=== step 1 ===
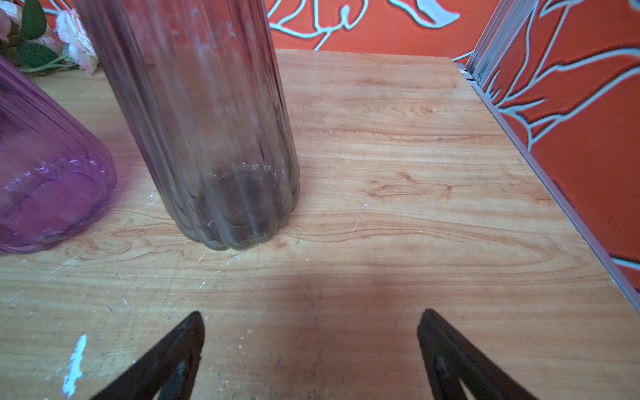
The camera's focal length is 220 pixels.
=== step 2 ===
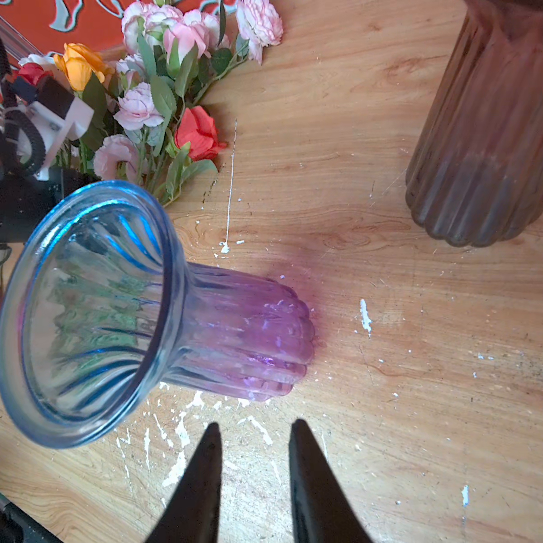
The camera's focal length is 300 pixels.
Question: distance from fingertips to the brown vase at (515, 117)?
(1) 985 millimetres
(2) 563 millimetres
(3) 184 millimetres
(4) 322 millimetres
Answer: 3

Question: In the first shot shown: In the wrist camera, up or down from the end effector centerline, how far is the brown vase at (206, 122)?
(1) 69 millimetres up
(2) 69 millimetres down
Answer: 1

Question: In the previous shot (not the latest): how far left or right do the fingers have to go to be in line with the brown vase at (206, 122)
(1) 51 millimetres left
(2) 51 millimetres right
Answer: 1

